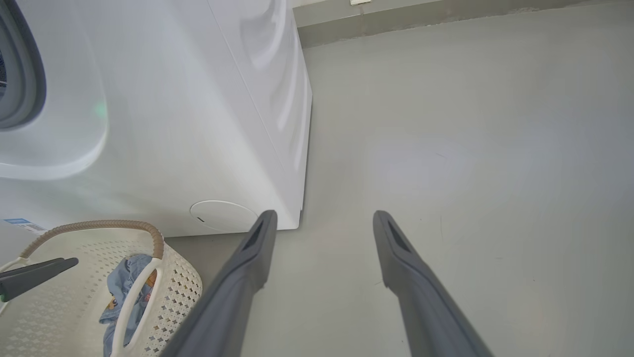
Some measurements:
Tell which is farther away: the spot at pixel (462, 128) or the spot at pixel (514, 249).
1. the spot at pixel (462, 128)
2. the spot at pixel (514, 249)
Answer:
1
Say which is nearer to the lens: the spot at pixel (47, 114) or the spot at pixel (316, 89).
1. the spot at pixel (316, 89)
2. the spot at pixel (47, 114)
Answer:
2
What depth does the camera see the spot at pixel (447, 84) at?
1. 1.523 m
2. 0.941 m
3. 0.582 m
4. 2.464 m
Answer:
3
